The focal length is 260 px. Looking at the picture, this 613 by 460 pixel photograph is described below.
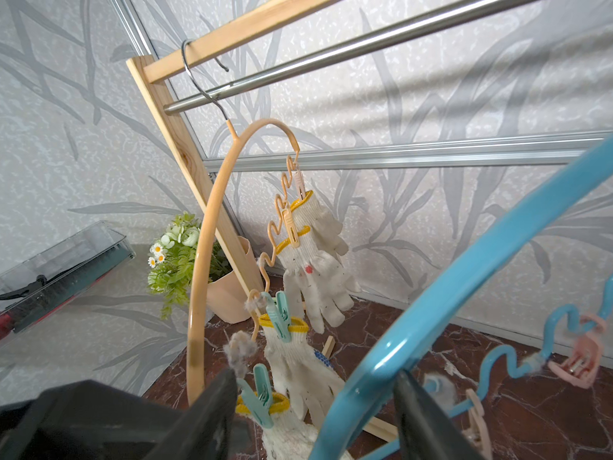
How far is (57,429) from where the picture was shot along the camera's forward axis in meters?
0.108

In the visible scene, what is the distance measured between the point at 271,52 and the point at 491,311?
682 millimetres

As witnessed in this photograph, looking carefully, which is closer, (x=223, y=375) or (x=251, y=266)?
(x=223, y=375)

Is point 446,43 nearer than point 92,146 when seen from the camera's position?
Yes

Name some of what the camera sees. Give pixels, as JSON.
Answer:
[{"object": "peach hanger", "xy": [199, 278]}, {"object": "blue hanger", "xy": [470, 259]}]

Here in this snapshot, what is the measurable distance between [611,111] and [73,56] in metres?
0.937

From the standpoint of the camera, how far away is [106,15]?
60.5 centimetres

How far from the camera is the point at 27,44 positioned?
1.694ft

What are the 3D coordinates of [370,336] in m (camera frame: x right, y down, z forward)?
(0.156, 0.240, 0.620)

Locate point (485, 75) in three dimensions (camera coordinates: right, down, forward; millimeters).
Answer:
(248, -199, 353)

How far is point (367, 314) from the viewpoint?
67.4 cm

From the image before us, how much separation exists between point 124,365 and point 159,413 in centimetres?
77.3

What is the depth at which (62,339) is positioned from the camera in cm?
60.4

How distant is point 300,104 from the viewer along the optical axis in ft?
1.753

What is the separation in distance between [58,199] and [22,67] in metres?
0.240

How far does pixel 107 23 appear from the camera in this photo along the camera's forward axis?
0.607 m

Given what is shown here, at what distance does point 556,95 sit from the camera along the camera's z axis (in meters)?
0.326

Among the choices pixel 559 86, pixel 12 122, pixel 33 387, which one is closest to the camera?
pixel 559 86
